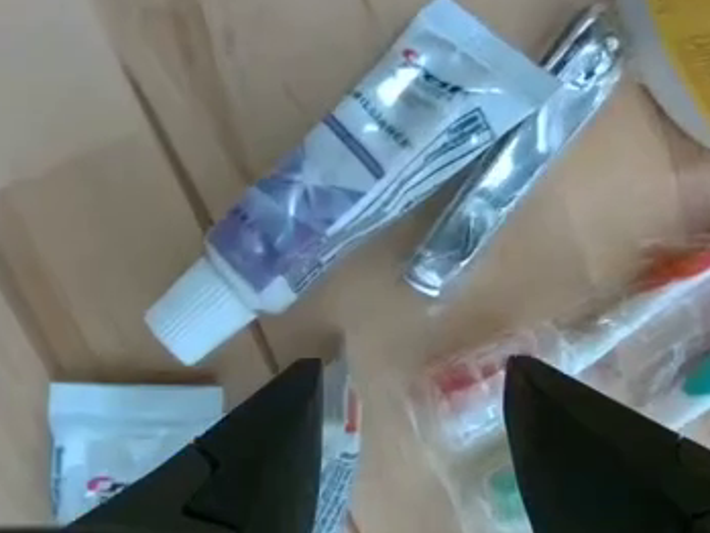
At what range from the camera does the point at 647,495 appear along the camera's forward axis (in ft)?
0.209

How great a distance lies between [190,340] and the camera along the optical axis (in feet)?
0.447

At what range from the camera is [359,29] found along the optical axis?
15.3 cm

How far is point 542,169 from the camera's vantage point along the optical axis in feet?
0.518

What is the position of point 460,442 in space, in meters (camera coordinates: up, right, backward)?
(-0.047, 0.028, -0.174)

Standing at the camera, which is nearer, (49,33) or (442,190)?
(49,33)

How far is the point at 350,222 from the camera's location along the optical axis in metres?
0.138

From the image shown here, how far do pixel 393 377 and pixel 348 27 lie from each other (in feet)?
0.277

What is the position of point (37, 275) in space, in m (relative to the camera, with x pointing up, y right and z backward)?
(-0.002, -0.068, -0.142)

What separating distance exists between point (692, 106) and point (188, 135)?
12.3 cm

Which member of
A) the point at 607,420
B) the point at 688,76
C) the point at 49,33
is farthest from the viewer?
the point at 688,76

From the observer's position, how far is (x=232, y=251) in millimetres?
132

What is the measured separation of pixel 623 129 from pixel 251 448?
0.143m

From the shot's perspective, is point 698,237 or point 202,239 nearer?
point 202,239

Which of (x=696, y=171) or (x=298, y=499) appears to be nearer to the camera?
(x=298, y=499)

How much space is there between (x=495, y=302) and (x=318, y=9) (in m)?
0.083

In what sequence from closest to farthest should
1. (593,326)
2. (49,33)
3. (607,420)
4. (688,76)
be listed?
1. (607,420)
2. (49,33)
3. (688,76)
4. (593,326)

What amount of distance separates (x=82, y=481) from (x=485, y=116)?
11.8 centimetres

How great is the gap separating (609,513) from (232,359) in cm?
10.1

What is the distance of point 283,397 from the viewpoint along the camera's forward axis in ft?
0.289

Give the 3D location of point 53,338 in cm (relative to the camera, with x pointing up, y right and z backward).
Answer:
(-1.6, -6.6, -14.4)

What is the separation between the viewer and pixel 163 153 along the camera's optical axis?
146 mm

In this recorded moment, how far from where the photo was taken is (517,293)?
0.566 ft
